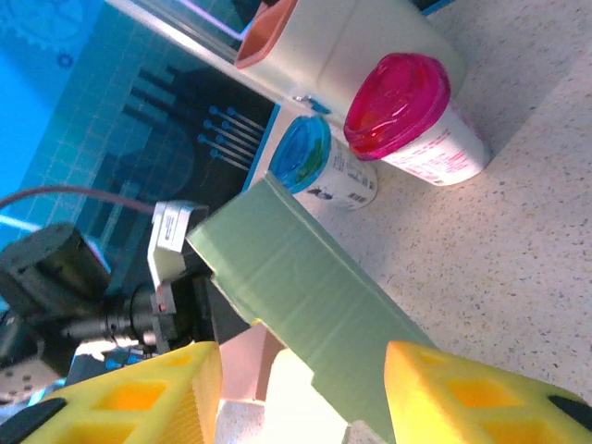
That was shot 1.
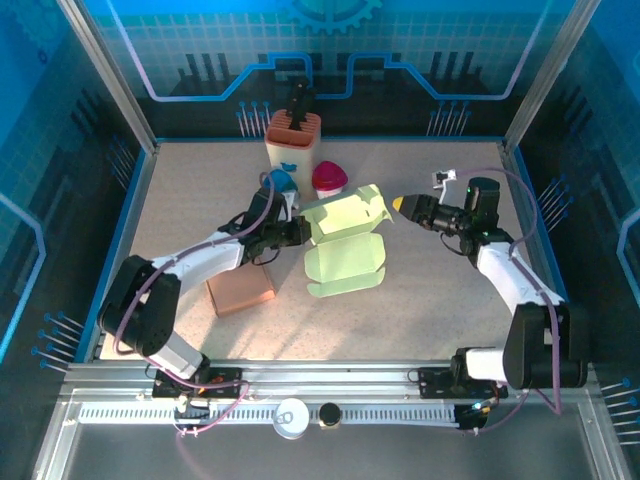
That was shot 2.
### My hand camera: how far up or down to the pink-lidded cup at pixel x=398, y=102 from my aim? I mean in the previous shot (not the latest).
Approximately 3.5 cm up.

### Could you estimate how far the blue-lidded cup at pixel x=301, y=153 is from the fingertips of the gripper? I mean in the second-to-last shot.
It's 32.6 cm.

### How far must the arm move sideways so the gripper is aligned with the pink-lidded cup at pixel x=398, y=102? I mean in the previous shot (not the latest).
My estimate is 7.4 cm to the right.

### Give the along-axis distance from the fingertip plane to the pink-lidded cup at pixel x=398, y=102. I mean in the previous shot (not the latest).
Around 22.0 cm forward.

